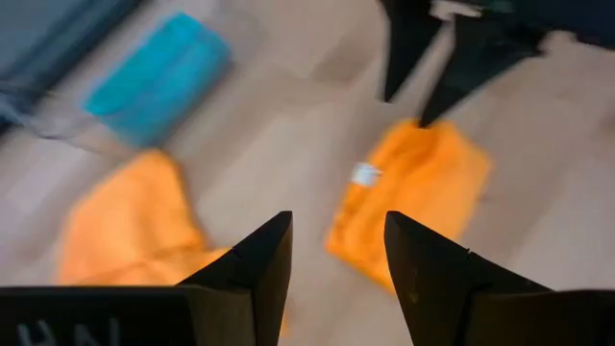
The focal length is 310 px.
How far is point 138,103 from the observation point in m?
0.296

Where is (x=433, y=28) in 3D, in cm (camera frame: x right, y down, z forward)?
(9.5, -11.4, 23.7)

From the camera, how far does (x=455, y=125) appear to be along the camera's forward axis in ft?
1.089

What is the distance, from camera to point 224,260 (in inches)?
2.79

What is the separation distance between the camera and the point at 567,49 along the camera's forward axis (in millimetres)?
346

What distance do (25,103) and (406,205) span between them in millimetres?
453

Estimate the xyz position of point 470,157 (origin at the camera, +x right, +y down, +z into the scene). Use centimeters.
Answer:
(14.7, -1.8, 28.4)

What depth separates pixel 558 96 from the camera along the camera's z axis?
0.332 meters

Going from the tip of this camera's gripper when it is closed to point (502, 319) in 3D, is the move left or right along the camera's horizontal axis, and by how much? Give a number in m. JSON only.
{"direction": "right", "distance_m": 0.021}

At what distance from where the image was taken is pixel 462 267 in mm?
66

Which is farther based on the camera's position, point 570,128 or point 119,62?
point 119,62

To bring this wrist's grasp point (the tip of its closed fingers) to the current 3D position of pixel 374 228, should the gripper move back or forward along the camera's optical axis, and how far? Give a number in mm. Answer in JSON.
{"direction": "forward", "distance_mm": 175}

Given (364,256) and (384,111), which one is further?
(384,111)

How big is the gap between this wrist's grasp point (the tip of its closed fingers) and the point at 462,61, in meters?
0.140

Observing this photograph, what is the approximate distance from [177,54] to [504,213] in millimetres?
385

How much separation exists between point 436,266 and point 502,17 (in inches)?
6.22

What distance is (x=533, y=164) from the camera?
0.315m

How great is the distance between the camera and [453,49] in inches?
7.32

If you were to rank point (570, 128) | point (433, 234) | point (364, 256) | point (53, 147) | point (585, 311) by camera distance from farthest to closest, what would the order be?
point (53, 147) → point (570, 128) → point (364, 256) → point (433, 234) → point (585, 311)

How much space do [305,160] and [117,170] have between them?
0.209 metres

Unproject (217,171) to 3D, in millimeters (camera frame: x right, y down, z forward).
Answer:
(-101, -5, 338)

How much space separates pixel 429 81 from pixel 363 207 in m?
0.169

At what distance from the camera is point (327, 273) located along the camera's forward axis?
0.303 metres

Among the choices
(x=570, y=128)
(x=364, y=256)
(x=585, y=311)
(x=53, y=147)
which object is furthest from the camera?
(x=53, y=147)

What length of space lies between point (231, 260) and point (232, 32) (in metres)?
0.378

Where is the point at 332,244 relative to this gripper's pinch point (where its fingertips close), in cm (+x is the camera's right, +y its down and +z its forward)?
(1.1, 4.7, 19.2)
